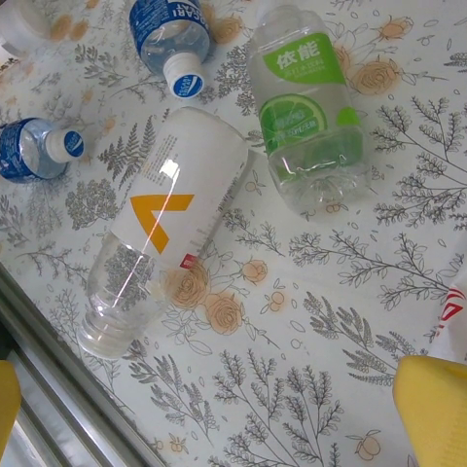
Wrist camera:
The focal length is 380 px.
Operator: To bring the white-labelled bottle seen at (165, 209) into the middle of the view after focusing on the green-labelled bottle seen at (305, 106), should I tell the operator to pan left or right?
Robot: left
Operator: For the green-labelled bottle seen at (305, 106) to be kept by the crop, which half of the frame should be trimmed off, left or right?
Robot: left
